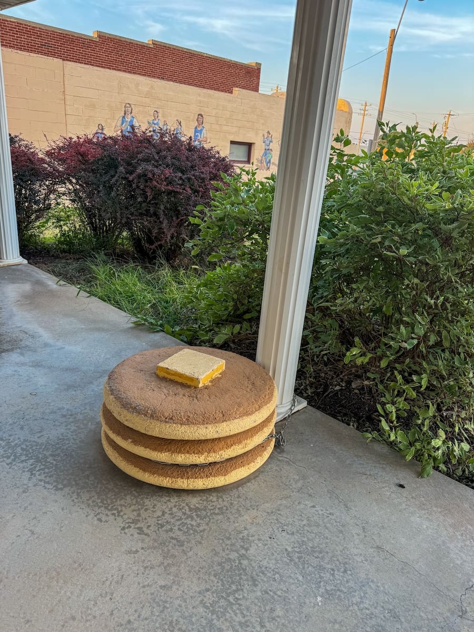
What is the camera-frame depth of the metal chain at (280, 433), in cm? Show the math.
Opposite edges: (295, 395), (263, 442)
True size parallel to the image plane ≈ 32.2 cm
Size in pixels = √((295 - 263)² + (442 - 395)²) = 57 px
Focal length ≈ 430 px
Depth = focal length · true size / size in pixels = 430 · 32.2 / 57 = 242.9 cm
